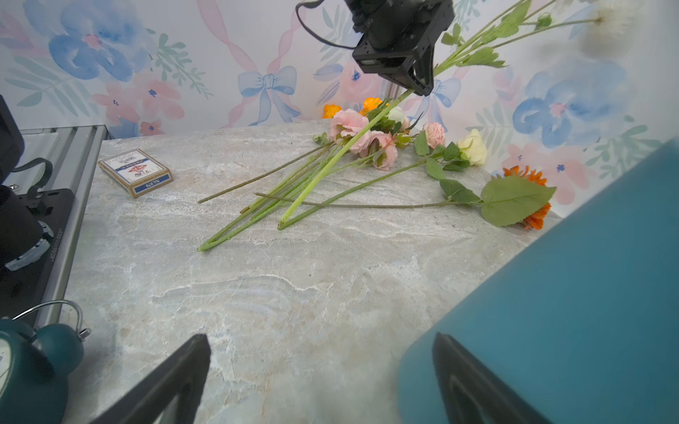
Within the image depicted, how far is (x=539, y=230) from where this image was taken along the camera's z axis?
1.291 ft

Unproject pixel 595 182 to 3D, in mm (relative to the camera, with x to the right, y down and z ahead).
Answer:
(472, -48, 410)

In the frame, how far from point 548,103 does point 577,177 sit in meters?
0.137

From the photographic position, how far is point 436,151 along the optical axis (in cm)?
48.8

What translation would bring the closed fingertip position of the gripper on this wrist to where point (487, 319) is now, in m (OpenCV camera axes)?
(0.084, 0.000, 0.024)

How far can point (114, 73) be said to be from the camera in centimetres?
43.3

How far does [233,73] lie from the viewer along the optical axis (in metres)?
0.519

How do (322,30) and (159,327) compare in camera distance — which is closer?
(159,327)

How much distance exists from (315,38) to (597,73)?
1.707ft

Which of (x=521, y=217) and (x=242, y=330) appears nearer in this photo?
(x=242, y=330)

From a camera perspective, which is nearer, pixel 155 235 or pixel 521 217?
pixel 155 235

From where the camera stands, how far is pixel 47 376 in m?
0.164

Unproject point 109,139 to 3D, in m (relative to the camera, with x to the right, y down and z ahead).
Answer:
(-0.425, -0.137, 0.477)

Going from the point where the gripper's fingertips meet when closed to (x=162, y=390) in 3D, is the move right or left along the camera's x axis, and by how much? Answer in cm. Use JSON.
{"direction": "left", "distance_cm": 4.9}

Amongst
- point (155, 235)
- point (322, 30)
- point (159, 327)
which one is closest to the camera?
point (159, 327)

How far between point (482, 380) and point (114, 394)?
25.1 centimetres

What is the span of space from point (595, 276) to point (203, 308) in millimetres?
272

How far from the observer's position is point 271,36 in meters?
0.513

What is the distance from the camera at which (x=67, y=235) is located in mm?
279

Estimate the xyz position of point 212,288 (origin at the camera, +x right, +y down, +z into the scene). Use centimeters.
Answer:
(-11.6, 7.6, 25.5)

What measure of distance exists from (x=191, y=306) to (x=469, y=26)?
72.6 centimetres

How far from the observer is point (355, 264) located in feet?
0.982

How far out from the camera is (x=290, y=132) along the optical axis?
1.796 feet

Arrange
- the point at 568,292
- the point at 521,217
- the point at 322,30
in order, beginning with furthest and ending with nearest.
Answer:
the point at 322,30, the point at 521,217, the point at 568,292

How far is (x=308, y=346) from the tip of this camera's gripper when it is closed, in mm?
147

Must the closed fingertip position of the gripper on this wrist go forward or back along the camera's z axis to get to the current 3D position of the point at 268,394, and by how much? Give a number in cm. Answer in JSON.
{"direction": "forward", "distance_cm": 10.0}

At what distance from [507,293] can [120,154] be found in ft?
1.640
